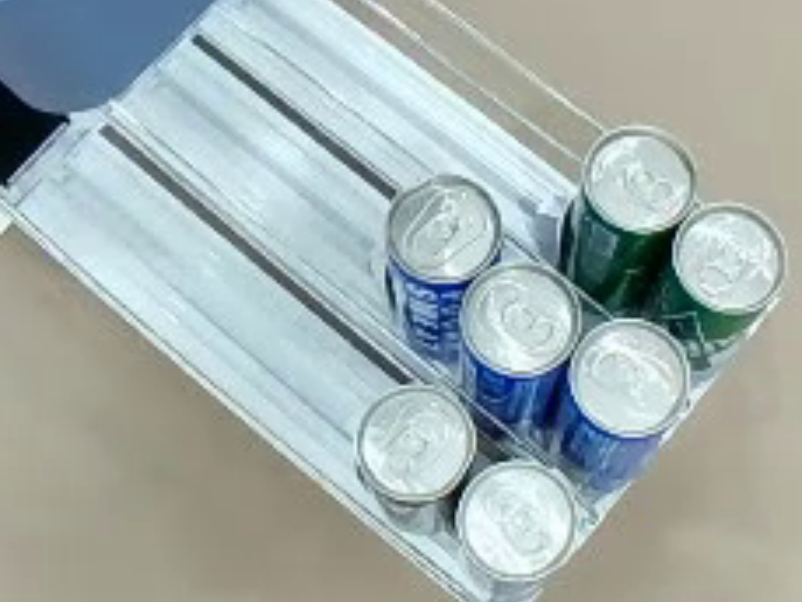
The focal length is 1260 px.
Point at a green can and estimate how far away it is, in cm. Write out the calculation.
Location: (639, 183)
Endpoints: (580, 194), (671, 239)
Apparent size = sqrt((671 - 580)^2 + (239 - 194)^2) = 102 px
Actual size ≈ 4.5 cm
Depth = focal length * actual size / apparent size = 1260 * 4.5 / 102 = 55.6 cm
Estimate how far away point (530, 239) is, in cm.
68.6
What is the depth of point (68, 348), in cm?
67.7
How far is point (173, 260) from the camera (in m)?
0.68
